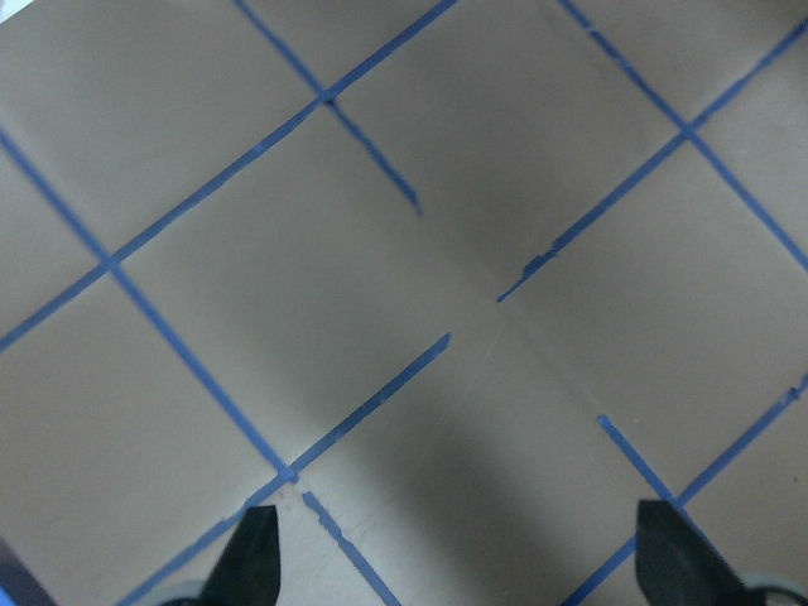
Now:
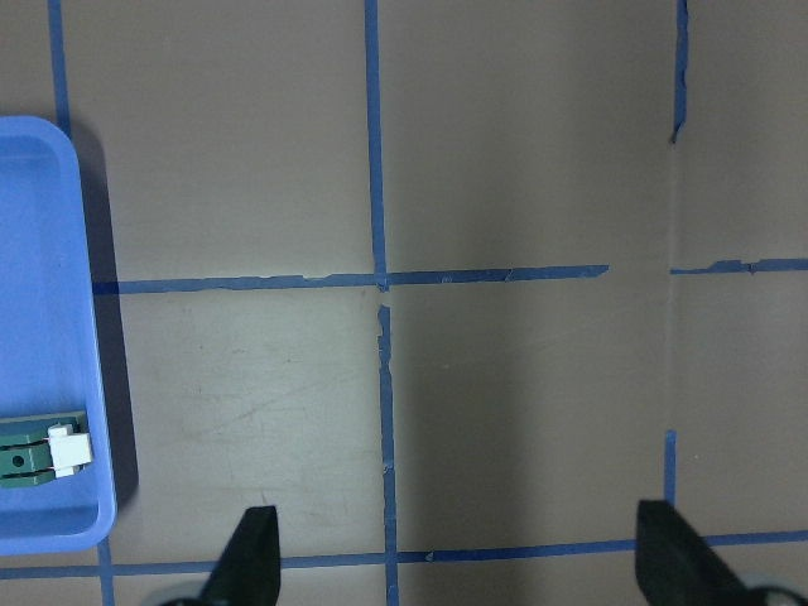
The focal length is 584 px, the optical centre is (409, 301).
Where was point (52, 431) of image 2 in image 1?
out of view
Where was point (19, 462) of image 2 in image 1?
out of view
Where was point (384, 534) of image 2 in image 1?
out of view
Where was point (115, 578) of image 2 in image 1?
out of view
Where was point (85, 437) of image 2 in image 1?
out of view
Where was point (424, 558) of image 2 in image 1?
out of view
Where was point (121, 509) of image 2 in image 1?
out of view
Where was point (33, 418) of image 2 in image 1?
out of view
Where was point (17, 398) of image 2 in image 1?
out of view
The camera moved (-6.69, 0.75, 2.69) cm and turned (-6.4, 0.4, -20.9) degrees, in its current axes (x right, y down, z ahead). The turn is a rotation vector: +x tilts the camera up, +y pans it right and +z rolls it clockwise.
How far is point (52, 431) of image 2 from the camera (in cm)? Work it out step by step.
In image 1: out of view, so can't triangulate
Depth ≈ 44.5 cm
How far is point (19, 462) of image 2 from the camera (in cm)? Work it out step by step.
In image 1: out of view, so can't triangulate
Depth ≈ 44.6 cm
